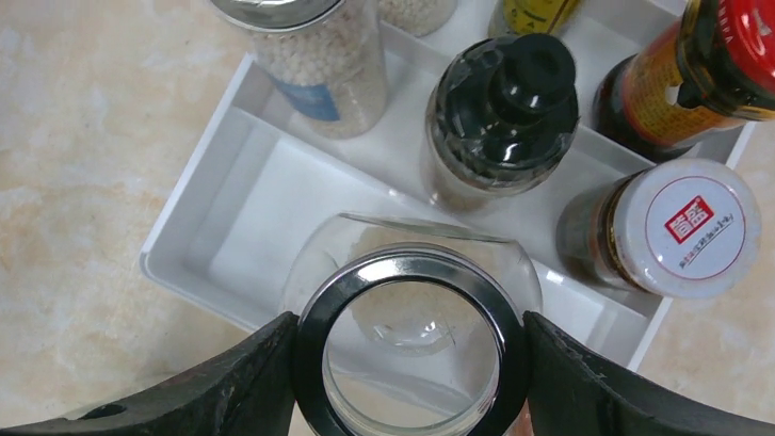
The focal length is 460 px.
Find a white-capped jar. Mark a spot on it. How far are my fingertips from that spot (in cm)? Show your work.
Where the fingertips would meet: pixel (414, 322), depth ≈ 14.9 cm
White-capped jar: pixel (660, 231), depth ≈ 19.5 cm
Forward = object depth - fingertip depth = 19.5 - 14.9 = 4.6 cm
Right of the fingertips ≈ 10.3 cm
Down from the fingertips ≈ -3.2 cm
Distance = √(forward² + right² + down²) = √(4.6² + 10.3² + (-3.2)²) = 11.7 cm
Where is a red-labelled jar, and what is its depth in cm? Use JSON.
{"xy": [754, 58], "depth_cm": 15.9}
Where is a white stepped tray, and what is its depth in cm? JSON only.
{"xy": [271, 178], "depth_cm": 28.5}
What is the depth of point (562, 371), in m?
0.107
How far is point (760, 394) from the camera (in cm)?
29.9
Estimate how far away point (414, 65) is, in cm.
28.8
